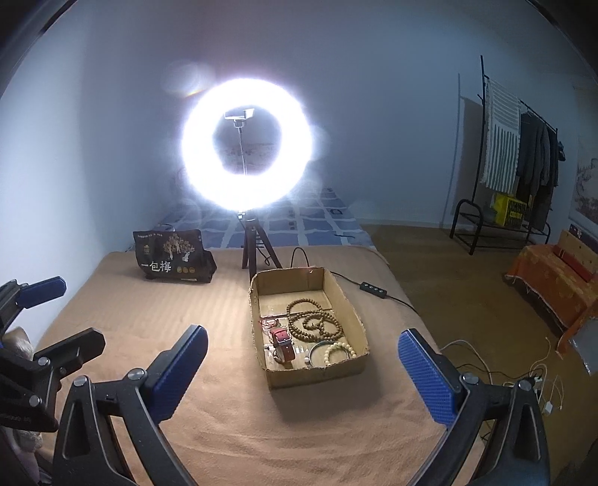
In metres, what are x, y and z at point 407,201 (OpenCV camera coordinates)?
(0.946, -0.522, 1.854)

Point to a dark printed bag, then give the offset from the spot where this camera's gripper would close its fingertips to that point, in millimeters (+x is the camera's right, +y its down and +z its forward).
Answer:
[173, 257], offset (-341, -43, 417)

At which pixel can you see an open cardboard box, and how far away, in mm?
(351, 310), 413 mm

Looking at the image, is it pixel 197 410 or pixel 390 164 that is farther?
pixel 390 164

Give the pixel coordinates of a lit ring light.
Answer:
(244, 146)

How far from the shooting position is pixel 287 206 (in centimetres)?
120.6

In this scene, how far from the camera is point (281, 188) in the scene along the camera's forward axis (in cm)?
46.4

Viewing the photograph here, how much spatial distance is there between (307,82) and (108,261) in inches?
66.18

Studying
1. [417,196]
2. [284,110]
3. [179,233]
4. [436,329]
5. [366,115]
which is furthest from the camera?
[417,196]

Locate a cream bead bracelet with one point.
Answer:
[338,353]

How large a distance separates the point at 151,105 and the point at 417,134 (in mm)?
1923

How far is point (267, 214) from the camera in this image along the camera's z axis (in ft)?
3.589

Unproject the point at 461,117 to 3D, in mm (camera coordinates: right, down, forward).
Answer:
(1479, -1311, 1428)

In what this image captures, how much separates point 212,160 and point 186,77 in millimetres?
1254

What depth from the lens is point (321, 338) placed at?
408 mm

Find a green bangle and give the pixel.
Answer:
[316, 352]

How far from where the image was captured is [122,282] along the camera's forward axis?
539mm

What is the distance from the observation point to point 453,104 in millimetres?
1369

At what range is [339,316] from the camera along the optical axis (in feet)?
1.497

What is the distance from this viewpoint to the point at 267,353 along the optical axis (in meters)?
0.384

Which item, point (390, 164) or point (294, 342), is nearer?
point (294, 342)

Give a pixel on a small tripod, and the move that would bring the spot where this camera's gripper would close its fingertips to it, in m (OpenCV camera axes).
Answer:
(252, 242), offset (-0.116, -0.078, 0.402)

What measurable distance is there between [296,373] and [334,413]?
0.296ft
